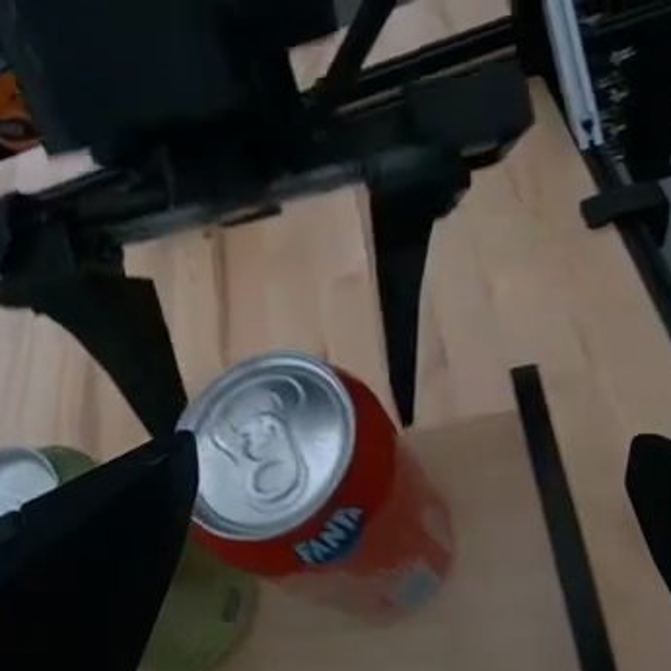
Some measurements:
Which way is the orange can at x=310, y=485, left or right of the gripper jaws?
left

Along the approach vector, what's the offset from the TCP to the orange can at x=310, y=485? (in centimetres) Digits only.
3.9

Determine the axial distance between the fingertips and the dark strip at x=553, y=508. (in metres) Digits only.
0.112

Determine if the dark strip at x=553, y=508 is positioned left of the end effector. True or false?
false

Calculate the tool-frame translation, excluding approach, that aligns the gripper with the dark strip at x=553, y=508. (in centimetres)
right by 6.3, down by 8.3

